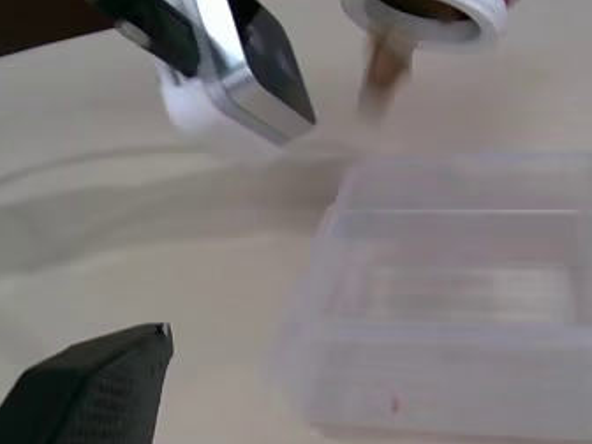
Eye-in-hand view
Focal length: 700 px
[INFO] point column 94, row 215 camera depth: 14.1 inches
[INFO] point column 83, row 252 camera depth: 13.0 inches
[INFO] point column 6, row 182 camera depth: 16.1 inches
